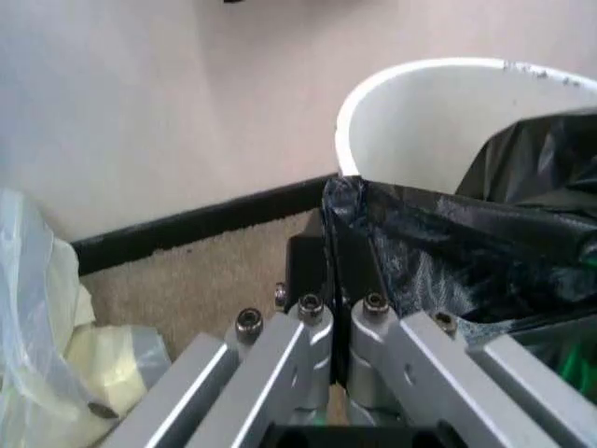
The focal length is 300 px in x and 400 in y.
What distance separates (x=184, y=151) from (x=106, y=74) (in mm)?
126

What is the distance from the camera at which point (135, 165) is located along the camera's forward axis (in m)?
0.464

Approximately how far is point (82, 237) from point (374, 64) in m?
0.531

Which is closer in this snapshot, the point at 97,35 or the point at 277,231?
the point at 97,35

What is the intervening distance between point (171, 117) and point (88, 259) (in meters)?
0.238

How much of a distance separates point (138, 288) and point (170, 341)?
10.2 centimetres

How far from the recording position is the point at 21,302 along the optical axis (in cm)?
31.8

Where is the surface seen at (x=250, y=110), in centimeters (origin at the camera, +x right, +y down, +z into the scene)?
(-7.5, -13.6, 47.8)

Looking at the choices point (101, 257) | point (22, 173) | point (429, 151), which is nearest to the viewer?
point (429, 151)

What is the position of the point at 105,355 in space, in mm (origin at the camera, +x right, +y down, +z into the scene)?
(-240, 121, 373)

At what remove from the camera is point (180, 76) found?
42.3cm

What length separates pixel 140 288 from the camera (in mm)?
492

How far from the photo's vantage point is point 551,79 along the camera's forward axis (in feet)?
0.923

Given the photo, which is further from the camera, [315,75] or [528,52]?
[528,52]

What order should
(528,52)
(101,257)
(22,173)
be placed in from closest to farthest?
(22,173), (101,257), (528,52)

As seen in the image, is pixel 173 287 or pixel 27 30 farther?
pixel 173 287

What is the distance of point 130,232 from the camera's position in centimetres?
51.1

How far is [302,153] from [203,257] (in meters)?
0.223

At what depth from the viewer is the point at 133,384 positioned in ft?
1.185

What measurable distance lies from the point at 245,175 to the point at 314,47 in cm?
19.4

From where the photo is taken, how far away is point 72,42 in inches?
14.48

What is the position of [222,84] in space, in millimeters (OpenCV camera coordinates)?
(-111, -156, 445)

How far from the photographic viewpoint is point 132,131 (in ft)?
1.440
